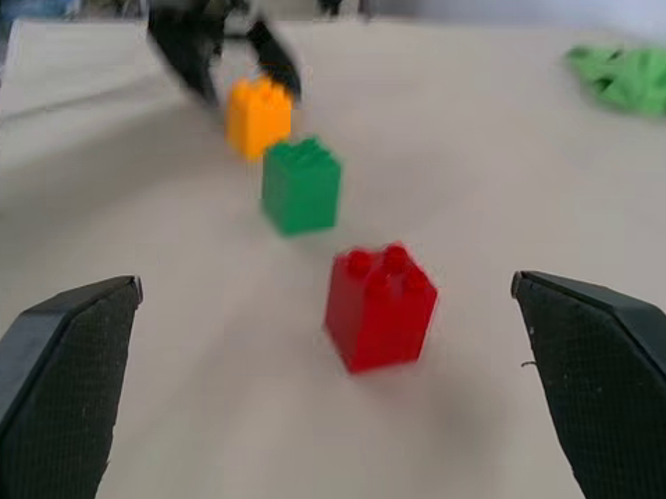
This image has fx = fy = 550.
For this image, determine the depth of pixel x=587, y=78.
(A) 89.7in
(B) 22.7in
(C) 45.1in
B

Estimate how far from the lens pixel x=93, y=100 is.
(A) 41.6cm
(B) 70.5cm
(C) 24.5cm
A

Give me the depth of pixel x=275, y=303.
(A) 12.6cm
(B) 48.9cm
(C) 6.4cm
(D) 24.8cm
D

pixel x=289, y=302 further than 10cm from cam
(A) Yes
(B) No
A

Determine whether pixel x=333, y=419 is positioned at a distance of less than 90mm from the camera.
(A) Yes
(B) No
B

